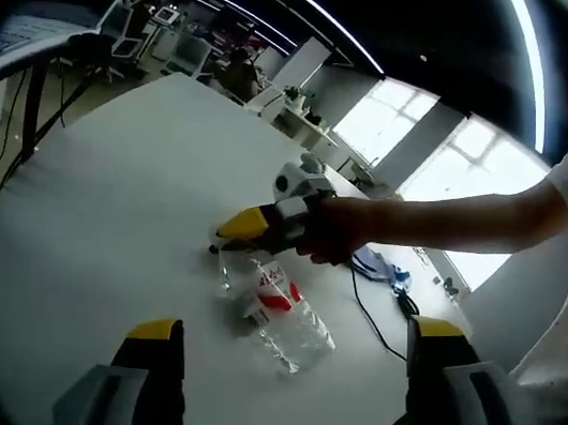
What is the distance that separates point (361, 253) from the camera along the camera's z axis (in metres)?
0.551

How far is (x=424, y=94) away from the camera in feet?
10.000

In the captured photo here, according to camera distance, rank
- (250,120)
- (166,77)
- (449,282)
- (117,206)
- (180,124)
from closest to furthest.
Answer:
(117,206) < (180,124) < (166,77) < (250,120) < (449,282)

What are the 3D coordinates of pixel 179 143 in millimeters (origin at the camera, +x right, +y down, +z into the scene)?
(-196, -129, 375)

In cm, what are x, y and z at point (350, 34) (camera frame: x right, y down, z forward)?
(120.3, -340.8, 314.7)

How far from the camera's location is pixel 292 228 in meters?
0.260

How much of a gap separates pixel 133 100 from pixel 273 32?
21.181 ft

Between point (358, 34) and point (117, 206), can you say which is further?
point (358, 34)

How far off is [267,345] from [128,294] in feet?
0.447

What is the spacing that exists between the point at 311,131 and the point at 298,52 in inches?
117.08

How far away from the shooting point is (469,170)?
83.64 inches

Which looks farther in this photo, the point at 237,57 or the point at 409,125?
the point at 409,125

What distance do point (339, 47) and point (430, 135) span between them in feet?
11.647

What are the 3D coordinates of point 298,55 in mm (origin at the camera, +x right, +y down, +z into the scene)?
(322, -4195, 4914)

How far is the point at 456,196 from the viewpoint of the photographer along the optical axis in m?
2.220

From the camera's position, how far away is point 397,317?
1.451ft

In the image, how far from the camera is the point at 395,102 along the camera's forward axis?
3572mm

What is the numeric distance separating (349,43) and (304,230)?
555.9 centimetres

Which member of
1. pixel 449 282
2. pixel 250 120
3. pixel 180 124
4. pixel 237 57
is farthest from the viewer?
pixel 237 57

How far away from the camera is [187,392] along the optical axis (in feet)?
0.381

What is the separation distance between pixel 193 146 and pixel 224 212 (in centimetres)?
18.0

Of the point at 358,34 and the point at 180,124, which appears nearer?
the point at 180,124

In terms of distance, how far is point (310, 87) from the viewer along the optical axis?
606.9 centimetres
